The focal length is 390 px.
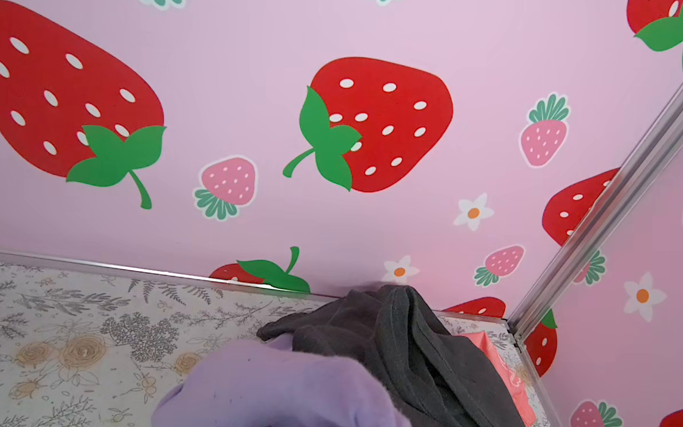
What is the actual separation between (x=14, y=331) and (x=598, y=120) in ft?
2.438

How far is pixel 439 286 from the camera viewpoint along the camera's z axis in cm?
64.0

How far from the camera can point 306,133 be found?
0.490 metres

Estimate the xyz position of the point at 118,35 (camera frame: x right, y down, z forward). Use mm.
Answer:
(-220, -165, 429)

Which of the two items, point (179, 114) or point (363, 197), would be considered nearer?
point (179, 114)

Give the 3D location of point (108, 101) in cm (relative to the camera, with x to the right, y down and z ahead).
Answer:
(-24.9, -11.2, 46.3)

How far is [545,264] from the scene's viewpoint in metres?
0.636

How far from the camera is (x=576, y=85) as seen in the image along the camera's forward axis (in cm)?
46.9

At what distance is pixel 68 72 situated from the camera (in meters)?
0.445

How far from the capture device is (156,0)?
413 millimetres

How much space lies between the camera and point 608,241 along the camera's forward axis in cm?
56.9

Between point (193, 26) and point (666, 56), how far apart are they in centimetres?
56.0

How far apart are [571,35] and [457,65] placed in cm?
13.8

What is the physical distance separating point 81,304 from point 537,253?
65.9 cm

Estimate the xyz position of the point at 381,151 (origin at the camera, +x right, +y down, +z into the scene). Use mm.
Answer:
(55, -75, 507)

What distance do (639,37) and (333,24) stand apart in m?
0.368

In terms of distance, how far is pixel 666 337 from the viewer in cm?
45.5

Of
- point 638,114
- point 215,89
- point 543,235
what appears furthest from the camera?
point 543,235

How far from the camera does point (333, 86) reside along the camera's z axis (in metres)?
0.462

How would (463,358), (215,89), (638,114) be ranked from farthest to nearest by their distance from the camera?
(638,114), (215,89), (463,358)

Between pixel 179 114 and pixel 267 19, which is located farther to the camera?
pixel 179 114

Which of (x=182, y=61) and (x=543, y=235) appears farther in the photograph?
(x=543, y=235)

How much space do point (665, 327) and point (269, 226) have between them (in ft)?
1.813
